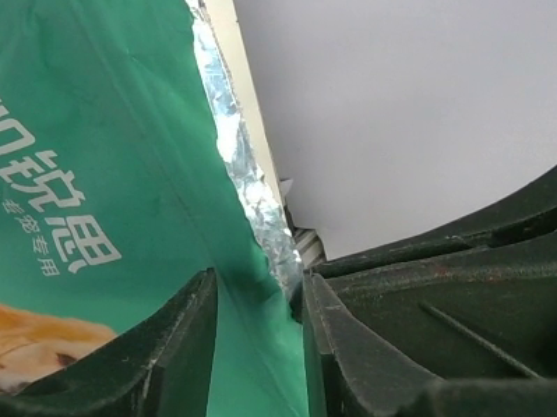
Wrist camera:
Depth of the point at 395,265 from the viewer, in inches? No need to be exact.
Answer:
Maybe 6 inches.
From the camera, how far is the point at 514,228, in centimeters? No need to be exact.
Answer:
About 16 centimeters.
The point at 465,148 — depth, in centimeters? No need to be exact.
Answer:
Estimated at 60 centimeters.
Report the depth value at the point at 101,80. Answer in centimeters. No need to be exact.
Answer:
It's 12 centimeters away.
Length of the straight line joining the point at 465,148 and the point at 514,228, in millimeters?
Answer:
It's about 466 millimeters.
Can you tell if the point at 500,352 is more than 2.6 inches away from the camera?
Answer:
yes
